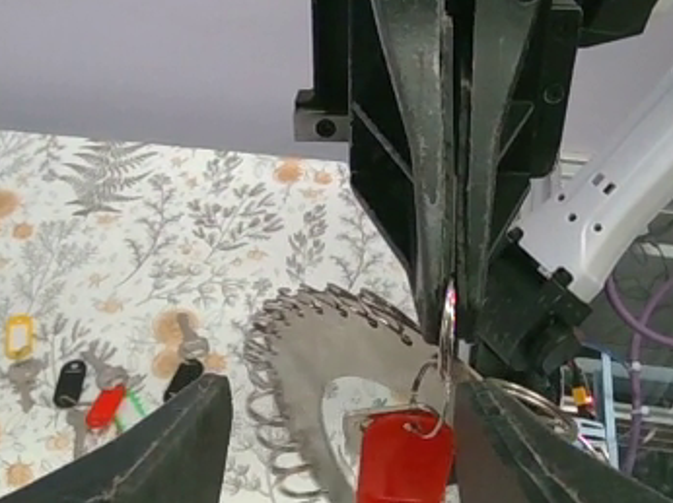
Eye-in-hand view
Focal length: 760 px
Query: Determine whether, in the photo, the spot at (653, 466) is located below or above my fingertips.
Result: In the photo, the spot at (653, 466) is below the fingertips.
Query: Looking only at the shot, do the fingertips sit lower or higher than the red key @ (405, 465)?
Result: The fingertips are higher in the shot.
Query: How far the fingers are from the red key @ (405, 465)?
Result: That's about 0.035 m.
